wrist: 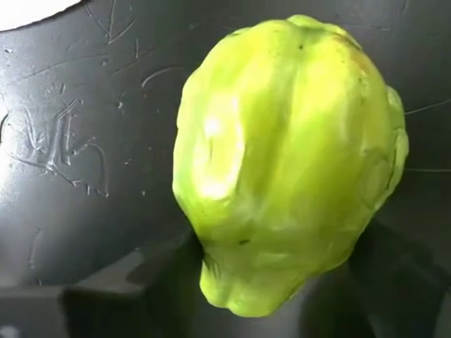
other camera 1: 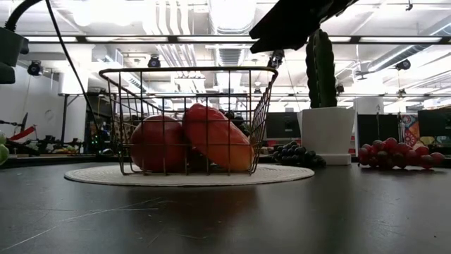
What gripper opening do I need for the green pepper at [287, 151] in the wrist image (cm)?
Maybe 6.5 cm.

